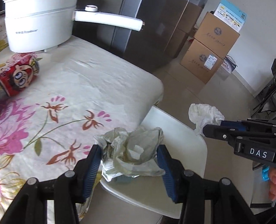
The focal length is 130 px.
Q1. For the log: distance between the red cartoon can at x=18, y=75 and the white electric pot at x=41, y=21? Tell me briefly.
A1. Estimated: 5.9 inches.

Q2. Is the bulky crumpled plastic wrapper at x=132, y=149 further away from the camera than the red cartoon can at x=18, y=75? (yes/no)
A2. No

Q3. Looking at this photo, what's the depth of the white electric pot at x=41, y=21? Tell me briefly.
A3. Depth: 7.5 inches.

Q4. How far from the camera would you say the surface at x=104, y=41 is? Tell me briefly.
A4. Looks like 18.5 inches.

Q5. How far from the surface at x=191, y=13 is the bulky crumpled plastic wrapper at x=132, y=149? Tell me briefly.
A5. 37.9 inches or so.

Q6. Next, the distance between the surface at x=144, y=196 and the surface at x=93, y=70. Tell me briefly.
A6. ~10.8 inches

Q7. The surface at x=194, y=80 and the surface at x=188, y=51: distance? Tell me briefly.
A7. Estimated: 10.9 inches.

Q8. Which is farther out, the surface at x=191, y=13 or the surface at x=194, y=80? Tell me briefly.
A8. The surface at x=194, y=80, I'd say.

